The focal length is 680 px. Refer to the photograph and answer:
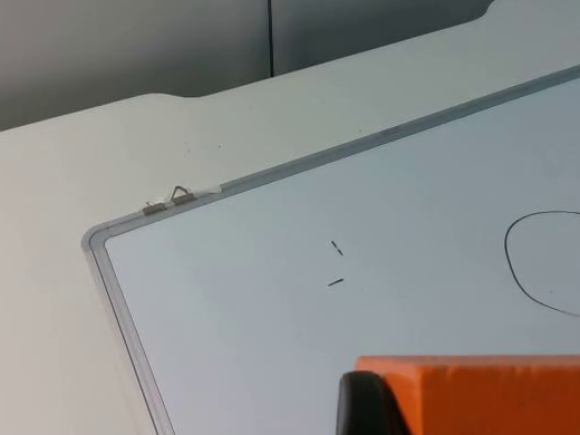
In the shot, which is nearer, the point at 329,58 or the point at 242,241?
the point at 242,241

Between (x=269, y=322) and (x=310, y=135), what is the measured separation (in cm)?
22.1

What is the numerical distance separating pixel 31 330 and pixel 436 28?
0.60 metres

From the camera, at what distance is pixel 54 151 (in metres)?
0.64

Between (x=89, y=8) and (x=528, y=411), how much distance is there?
0.65 m

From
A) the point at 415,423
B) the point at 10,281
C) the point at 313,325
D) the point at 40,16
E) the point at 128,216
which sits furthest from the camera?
the point at 40,16

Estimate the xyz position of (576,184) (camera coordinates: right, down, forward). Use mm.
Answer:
(240, -28, 585)

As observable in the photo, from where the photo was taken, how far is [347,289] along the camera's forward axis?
20.27 inches

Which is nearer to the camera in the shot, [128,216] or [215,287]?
[215,287]

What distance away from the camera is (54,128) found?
0.67 metres

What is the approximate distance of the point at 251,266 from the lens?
534 millimetres

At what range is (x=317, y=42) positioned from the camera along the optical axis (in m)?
0.80

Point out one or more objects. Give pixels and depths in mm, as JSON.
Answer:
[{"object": "circle", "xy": [568, 269], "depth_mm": 522}, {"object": "orange cube", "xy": [505, 407], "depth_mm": 102}]

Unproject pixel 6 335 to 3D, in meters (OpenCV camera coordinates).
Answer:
(-0.207, 0.086, 0.499)

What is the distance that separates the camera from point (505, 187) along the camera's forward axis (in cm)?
58.5

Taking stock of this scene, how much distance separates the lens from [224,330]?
49.3 cm

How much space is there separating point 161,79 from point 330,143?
0.23 m

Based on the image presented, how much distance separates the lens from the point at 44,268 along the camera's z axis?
1.779ft
